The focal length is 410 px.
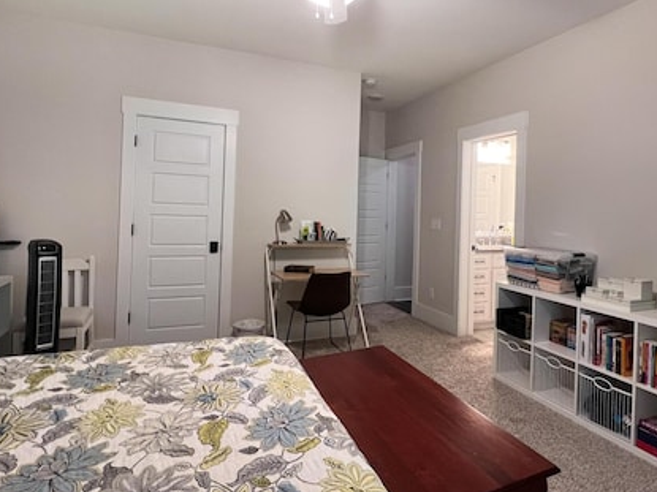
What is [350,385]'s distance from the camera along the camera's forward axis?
169 cm

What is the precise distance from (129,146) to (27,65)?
0.84 metres

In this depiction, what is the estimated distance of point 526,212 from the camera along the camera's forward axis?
10.6ft

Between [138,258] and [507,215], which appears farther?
[507,215]

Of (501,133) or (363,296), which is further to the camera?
(363,296)

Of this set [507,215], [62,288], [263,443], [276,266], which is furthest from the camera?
[507,215]

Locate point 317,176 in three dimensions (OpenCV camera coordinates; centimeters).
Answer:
(-9, -68, 386)

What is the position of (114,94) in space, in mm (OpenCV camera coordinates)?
(-1640, -1198, 3233)

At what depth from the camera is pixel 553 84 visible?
9.42 ft

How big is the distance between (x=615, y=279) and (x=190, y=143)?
323 centimetres

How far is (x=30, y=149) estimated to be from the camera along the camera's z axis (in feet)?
10.2

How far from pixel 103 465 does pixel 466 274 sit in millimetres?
3564

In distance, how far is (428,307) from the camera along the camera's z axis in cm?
453

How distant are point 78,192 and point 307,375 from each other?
2580 mm

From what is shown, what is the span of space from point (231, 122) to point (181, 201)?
0.79m

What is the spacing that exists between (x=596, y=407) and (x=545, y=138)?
188cm

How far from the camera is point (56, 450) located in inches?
42.7

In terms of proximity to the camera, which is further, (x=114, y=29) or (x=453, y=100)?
(x=453, y=100)

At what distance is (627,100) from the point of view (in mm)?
2376

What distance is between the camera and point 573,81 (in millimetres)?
2713

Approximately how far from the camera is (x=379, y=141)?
17.5 feet

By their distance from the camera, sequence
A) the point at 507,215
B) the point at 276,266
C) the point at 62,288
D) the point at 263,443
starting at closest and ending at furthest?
the point at 263,443 → the point at 62,288 → the point at 276,266 → the point at 507,215

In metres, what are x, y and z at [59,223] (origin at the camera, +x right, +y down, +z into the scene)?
(-1.98, -0.19, 3.22)
